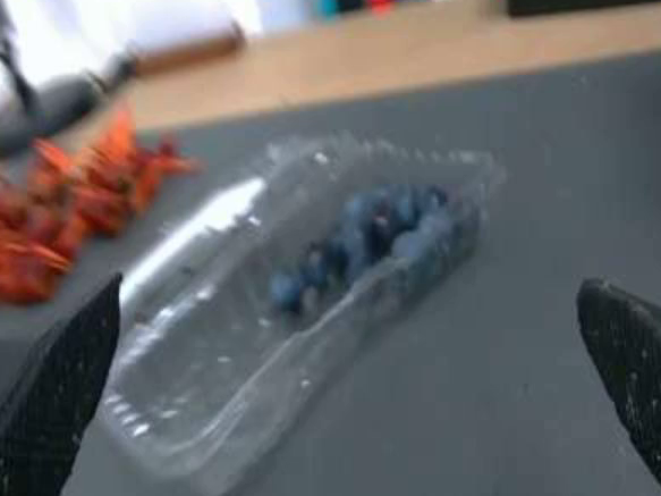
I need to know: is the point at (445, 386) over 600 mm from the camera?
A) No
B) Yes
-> A
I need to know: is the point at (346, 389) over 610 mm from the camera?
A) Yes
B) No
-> B
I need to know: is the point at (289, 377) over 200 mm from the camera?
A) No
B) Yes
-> B
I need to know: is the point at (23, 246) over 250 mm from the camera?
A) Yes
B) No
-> A
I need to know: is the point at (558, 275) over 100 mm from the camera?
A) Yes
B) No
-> A
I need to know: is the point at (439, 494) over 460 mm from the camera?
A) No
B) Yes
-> A
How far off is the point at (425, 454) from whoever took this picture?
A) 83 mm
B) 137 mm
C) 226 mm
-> C
